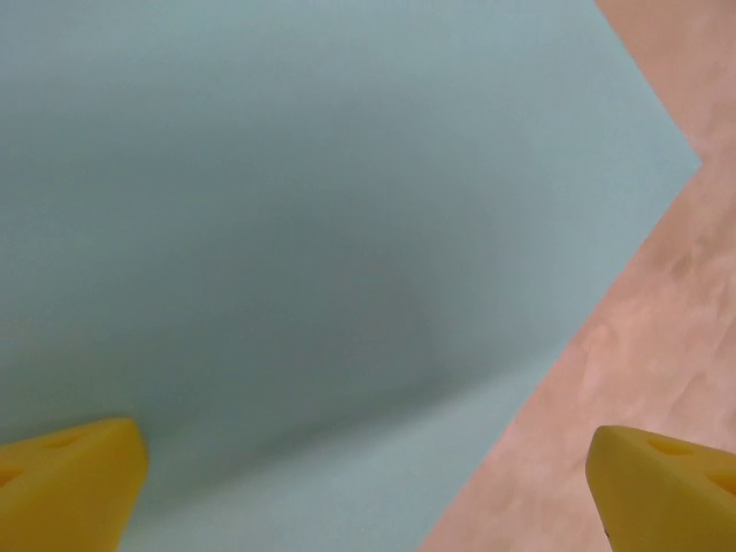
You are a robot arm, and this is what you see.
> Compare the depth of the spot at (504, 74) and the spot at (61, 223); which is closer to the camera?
The spot at (61, 223) is closer.
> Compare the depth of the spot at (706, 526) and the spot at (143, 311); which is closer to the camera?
The spot at (706, 526) is closer.
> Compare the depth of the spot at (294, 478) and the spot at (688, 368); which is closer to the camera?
The spot at (294, 478) is closer.
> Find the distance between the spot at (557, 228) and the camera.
It's 12.3 centimeters away.
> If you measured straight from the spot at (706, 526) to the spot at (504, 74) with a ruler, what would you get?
Best guess: 10.1 centimeters.
